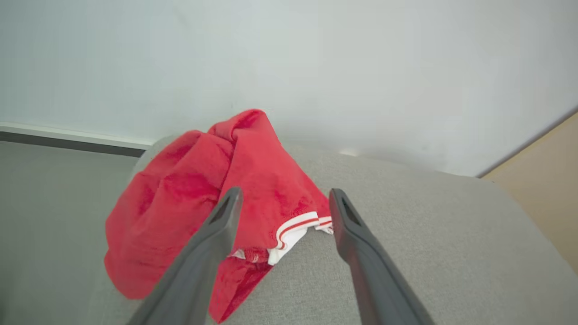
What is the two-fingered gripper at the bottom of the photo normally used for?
It is normally used for grasping and picking up objects.
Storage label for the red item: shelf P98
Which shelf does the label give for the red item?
The label gives shelf P98 for the red item.
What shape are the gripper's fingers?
Long and tapering towards the tips
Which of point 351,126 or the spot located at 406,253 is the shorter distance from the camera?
spot located at 406,253
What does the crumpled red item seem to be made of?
It seems to be made of soft fabric.
